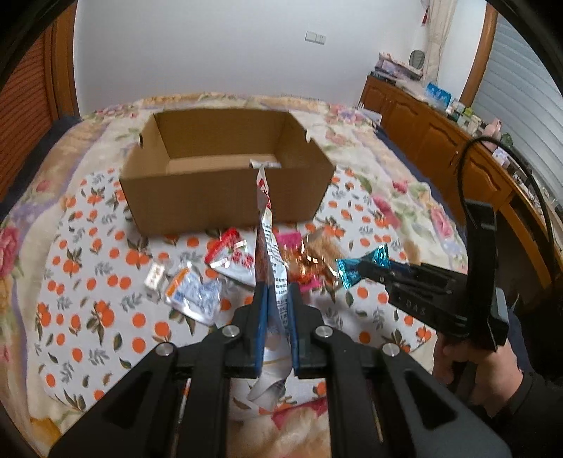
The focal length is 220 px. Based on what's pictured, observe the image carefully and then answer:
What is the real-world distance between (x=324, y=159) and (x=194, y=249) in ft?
0.821

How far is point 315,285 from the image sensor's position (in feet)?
0.892

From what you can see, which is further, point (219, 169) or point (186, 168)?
point (186, 168)

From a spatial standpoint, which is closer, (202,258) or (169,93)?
(202,258)

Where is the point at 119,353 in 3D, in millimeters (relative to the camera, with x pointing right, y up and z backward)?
(-207, -153, -189)

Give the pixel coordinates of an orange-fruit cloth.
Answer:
(88,288)

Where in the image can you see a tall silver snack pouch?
[269, 242]

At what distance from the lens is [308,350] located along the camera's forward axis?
0.070 m

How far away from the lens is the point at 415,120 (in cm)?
117.6

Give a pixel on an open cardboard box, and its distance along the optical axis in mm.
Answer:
[225,190], 283 mm

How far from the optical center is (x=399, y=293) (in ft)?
0.530

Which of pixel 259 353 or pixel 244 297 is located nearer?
pixel 259 353

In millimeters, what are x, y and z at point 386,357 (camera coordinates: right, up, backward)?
(36, -41, -58)

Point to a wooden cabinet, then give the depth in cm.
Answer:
(439,137), 101.7 cm

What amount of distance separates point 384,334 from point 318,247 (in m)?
0.179

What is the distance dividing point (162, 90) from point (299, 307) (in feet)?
6.175

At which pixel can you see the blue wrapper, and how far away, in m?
(348, 272), 0.247 m

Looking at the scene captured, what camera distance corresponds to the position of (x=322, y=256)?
33.4 centimetres

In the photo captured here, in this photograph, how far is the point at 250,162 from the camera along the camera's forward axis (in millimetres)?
479

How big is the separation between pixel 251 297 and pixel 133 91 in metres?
1.858

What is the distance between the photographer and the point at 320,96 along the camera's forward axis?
1.645m

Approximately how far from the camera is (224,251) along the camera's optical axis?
1.027ft
